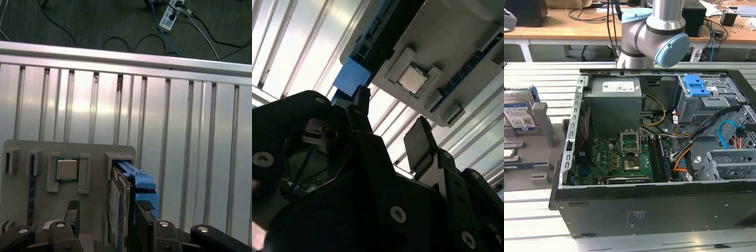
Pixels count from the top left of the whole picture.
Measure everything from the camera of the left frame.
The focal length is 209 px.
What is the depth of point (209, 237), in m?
0.101
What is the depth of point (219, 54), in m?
1.234
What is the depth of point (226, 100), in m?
0.350
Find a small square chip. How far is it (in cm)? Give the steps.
Position in the image: (66, 169)
Endpoints: (56, 170), (77, 170)
Apparent size = 77 − 56 = 21 px
True size ≈ 3.1 cm
Depth = focal length × true size / apparent size = 209 × 3.1 / 21 = 30.9 cm
